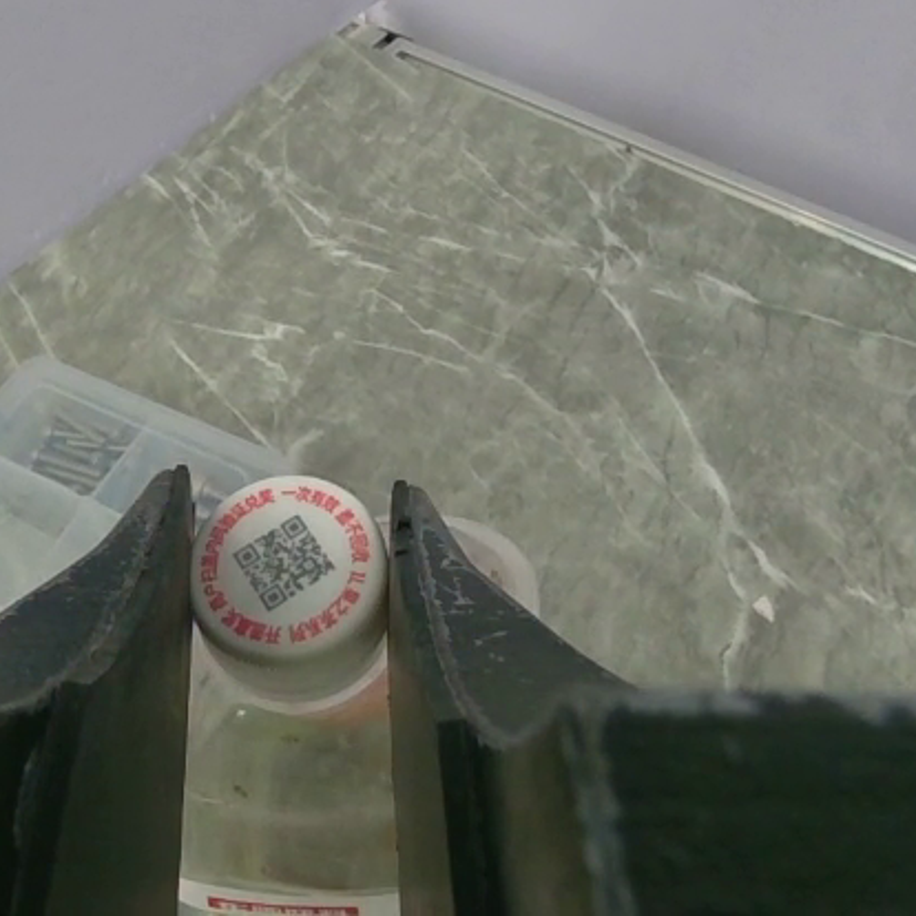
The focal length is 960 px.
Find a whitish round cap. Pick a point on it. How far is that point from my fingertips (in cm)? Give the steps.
Where the fingertips would meet: at (305, 503), depth ≈ 14.9 cm
Whitish round cap: at (290, 545), depth ≈ 13.7 cm
Ahead = object depth - fingertip depth = 13.7 - 14.9 = -1.2 cm
Right of the fingertips ≈ -0.2 cm
Down from the fingertips ≈ 0.5 cm
Distance = sqrt(ahead^2 + right^2 + down^2) = sqrt((-1.2)^2 + (-0.2)^2 + 0.5^2) = 1.3 cm
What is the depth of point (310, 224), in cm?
50.3
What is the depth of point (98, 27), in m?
0.477
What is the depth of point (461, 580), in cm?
10.2
